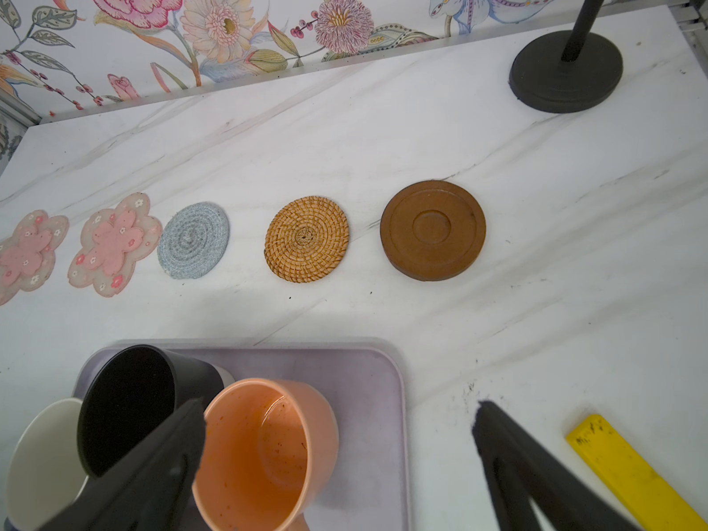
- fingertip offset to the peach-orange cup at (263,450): 7.1 cm left / 18.6 cm down / 10.7 cm forward
